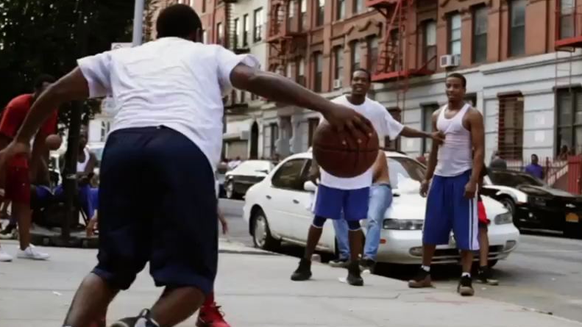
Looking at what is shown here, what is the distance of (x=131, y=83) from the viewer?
168 inches

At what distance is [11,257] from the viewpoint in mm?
9507

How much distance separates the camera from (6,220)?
15692mm

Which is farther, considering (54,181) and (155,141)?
(54,181)

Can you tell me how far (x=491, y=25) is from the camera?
32748mm

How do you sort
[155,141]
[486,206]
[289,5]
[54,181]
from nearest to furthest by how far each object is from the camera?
[155,141]
[486,206]
[54,181]
[289,5]

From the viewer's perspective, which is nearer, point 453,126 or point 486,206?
point 453,126

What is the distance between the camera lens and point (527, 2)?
31.1m

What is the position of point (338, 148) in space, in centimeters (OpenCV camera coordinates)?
(21, -7, 453)

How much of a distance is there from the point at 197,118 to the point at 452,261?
776 cm

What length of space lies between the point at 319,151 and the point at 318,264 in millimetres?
6973

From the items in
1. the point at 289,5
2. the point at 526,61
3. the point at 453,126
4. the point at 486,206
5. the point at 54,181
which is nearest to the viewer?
the point at 453,126

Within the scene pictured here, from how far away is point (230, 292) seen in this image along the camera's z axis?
8291 mm

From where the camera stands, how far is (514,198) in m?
21.6

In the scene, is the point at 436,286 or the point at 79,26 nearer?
the point at 436,286

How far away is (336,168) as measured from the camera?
4666 millimetres

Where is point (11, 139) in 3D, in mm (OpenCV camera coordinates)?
(-2566, -215, 9137)

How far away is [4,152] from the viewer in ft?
15.0

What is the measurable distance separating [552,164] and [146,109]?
26.1 meters

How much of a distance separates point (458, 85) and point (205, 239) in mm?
5863

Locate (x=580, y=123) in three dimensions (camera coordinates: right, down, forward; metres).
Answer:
(8.16, -1.15, 29.18)

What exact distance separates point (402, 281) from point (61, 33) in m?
22.0

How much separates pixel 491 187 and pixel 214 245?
18.2m
